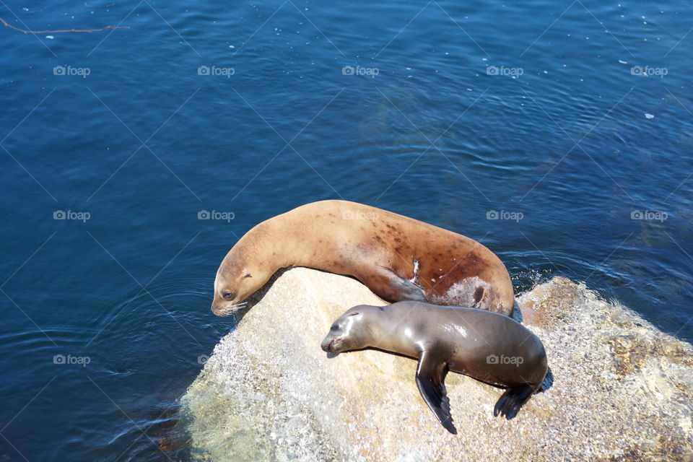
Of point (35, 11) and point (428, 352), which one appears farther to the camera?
point (35, 11)

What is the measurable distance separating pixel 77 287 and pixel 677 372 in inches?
334

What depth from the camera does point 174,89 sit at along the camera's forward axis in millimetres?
14812

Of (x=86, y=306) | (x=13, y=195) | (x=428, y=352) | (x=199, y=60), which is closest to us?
(x=428, y=352)

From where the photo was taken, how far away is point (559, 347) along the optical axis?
309 inches

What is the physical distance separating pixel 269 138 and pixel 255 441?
26.1ft

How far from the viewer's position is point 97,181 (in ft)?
38.9

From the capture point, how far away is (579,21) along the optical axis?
20250 millimetres

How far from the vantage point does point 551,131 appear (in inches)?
596

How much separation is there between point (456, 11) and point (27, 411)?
17043mm

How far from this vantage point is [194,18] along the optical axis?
18.2 metres

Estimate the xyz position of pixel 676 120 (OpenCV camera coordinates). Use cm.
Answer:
(825, -275, 1580)

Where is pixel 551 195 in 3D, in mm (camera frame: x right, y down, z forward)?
(4227, -738, 13070)

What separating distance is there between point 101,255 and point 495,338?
6.77 metres

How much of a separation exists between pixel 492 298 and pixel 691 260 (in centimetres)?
556

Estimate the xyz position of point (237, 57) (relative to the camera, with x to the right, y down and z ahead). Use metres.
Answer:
(-2.82, -4.48, 16.33)

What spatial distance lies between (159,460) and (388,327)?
2956 millimetres

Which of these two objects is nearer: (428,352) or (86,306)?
(428,352)

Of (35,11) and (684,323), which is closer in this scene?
(684,323)

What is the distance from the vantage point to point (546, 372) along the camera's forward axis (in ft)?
22.4

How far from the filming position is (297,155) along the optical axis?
1326 centimetres

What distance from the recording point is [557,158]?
14.3 metres

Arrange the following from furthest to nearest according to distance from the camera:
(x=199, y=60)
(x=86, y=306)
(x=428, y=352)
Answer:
(x=199, y=60) → (x=86, y=306) → (x=428, y=352)
